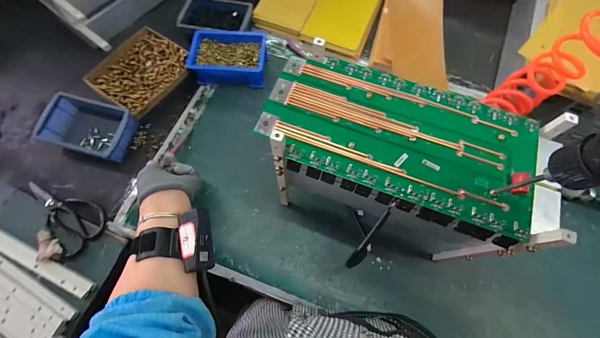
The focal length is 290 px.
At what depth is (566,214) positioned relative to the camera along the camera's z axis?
51.1 cm

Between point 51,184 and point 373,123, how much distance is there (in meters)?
0.589

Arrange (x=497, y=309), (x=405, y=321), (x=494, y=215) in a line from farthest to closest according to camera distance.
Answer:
1. (x=497, y=309)
2. (x=405, y=321)
3. (x=494, y=215)

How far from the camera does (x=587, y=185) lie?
0.189 metres

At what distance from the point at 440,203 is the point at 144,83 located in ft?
1.903

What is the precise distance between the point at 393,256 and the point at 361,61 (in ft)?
1.308

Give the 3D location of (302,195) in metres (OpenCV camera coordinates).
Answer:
(0.005, 0.047, 0.505)

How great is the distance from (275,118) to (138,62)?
45.3cm

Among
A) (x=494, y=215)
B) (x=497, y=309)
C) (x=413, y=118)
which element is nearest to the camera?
(x=494, y=215)

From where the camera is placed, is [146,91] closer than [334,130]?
No

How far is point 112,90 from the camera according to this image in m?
0.576

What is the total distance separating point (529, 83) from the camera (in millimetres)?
446

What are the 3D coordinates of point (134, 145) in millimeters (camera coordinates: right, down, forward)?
(-314, -45, 554)

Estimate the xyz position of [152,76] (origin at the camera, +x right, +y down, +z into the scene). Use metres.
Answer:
(-0.296, -0.187, 0.589)

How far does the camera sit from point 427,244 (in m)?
0.487

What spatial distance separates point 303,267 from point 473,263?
27.9cm

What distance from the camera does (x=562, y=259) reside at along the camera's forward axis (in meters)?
0.486

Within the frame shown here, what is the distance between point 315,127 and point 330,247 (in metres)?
0.247

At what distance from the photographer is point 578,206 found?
1.650ft

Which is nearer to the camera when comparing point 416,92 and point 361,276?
point 416,92

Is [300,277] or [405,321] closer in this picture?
[405,321]

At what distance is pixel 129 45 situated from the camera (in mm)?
614

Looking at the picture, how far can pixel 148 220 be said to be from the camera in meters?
0.369
